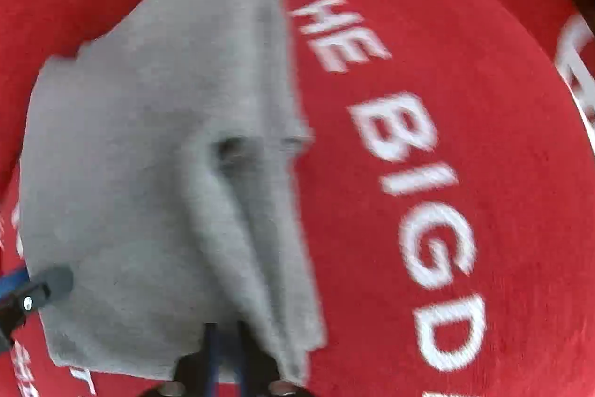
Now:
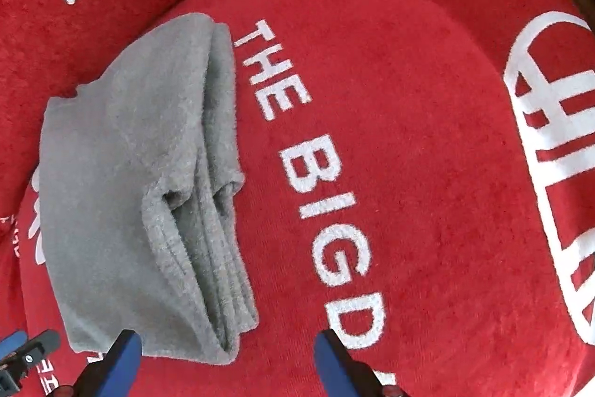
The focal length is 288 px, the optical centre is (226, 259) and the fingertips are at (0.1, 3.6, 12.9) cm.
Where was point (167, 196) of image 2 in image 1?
[219, 146]
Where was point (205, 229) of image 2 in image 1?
[266, 198]
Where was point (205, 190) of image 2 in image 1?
[266, 145]
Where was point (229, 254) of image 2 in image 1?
[294, 237]
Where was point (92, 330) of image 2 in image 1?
[82, 340]
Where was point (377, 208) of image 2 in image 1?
[482, 188]
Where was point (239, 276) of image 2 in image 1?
[304, 271]
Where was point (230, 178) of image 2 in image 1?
[296, 133]
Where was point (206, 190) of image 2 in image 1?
[266, 145]
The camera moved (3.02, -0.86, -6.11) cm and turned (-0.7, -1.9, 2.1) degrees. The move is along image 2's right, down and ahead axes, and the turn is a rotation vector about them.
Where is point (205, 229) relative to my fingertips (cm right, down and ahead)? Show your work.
Match in image 1: (266, 198)
Lens distortion: small
Corrected for the turn = (266, 198) rotated by (0.7, 1.9, -2.1) degrees = (274, 192)
Shift in x = 274 − 205 = 69 px
Pixels from centre = 274 − 226 = 48 px
Depth = (focal length × move right − pixels from centre × move ahead) ÷ shift = (288 × 3.02 − 48 × (-6.11)) ÷ 69 = (869.76 − (-293.28)) ÷ 69 = 1163.04 ÷ 69 = 16.9 cm
Right of the camera = (x − centre x) × depth ÷ focal length = (205 − 226) × 16.9 ÷ 288 = -1.2 cm
Down from the camera = (y − centre y) × depth ÷ focal length = (229 − 259) × 16.9 ÷ 288 = -1.8 cm
From the fingertips = (right, down, depth) − fingertips = (-1.2, -1.8, 16.9) − (0.1, 3.6, 12.9) = (-1.3, -5.4, 4.0) cm
Would the fingertips close on that exact spot? no
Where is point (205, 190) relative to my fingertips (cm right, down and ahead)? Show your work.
Match in image 1: (266, 145)
Lens distortion: small
Corrected for the turn = (266, 145) rotated by (0.7, 1.9, -2.1) degrees = (272, 139)
Shift in x = 272 − 205 = 67 px
Pixels from centre = 272 − 226 = 46 px
Depth = (focal length × move right − pixels from centre × move ahead) ÷ shift = (288 × 3.02 − 46 × (-6.11)) ÷ 67 = (869.76 − (-281.06)) ÷ 67 = 1150.82 ÷ 67 = 17.2 cm
Right of the camera = (x − centre x) × depth ÷ focal length = (205 − 226) × 17.2 ÷ 288 = -1.3 cm
Down from the camera = (y − centre y) × depth ÷ focal length = (190 − 259) × 17.2 ÷ 288 = -4.1 cm
From the fingertips = (right, down, depth) − fingertips = (-1.3, -4.1, 17.2) − (0.1, 3.6, 12.9) = (-1.4, -7.7, 4.3) cm
Would the fingertips close on that exact spot? no
